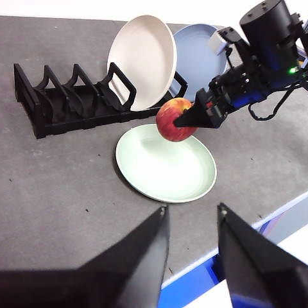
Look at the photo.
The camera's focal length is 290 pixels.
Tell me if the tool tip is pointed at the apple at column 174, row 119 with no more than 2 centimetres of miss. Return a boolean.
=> False
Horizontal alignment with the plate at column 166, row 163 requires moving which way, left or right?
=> Left, no doubt.
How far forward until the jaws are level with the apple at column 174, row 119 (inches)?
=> The apple at column 174, row 119 is 14.9 inches ahead.
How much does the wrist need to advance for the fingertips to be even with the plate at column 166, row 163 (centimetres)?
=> Still 41.7 centimetres.
